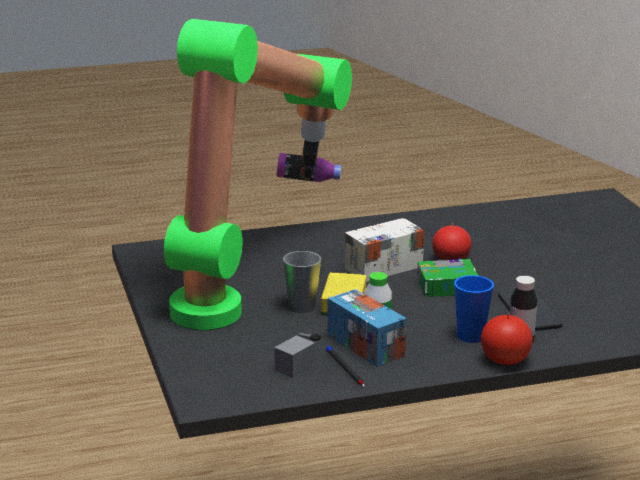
Question: Give me the range from the camera to the pen seen at <344, 365>. Use m.
Answer: 2.16

Question: Need depth of the box seen at <384, 248> from the camera. Use m.
Answer: 2.46

Question: How far apart are the block seen at <294, 356> and the bottle seen at <524, 302> in real space, point to point, in m?
Answer: 0.40

Question: Say the depth of the bottle seen at <524, 302>. Use m.
Answer: 2.21

Question: Check which of the block seen at <294, 356> and the spot at pixel <263, 156> is farther from the camera.
Answer: spot at pixel <263, 156>

Question: Which sits further from the lens, the spot at pixel <161, 463> or the spot at pixel <512, 338>?
Answer: spot at pixel <161, 463>

